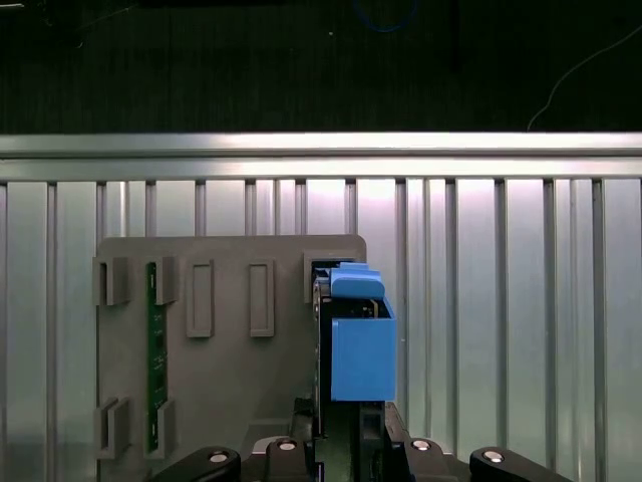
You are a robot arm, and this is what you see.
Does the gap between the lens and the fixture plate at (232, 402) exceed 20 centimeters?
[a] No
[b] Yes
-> b
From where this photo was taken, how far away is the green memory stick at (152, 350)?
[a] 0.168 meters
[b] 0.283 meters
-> b
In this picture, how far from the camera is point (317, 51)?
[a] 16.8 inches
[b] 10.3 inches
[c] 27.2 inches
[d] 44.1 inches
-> d
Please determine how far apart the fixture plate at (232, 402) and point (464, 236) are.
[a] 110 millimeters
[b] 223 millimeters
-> b
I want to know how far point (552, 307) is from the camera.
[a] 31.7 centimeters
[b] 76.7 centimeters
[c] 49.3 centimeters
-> a
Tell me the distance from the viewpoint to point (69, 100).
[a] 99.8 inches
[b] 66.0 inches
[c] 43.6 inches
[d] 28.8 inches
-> c
